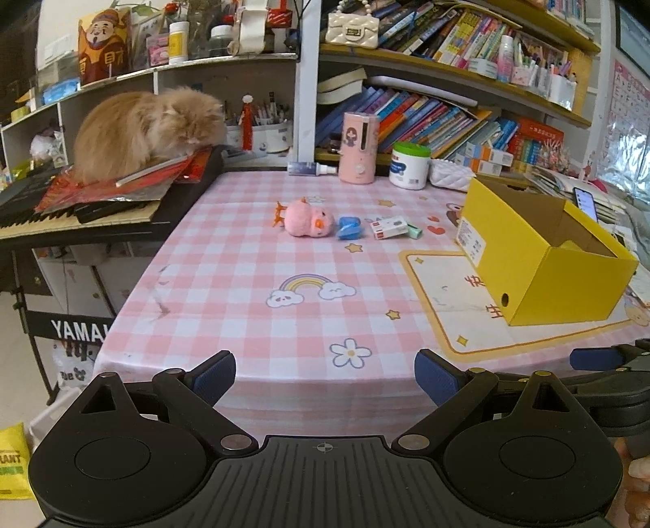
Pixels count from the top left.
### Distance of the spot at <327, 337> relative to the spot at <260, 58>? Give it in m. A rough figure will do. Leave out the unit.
0.72

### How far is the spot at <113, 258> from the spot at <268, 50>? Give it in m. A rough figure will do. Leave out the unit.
0.87

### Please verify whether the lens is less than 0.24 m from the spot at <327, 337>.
No

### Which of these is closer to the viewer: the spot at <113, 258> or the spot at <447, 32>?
spot at <447, 32>

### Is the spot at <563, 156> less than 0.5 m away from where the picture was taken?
No

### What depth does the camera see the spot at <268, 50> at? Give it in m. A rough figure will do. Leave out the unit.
0.62

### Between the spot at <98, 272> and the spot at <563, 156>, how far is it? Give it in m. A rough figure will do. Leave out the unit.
1.78

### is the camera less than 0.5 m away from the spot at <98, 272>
No

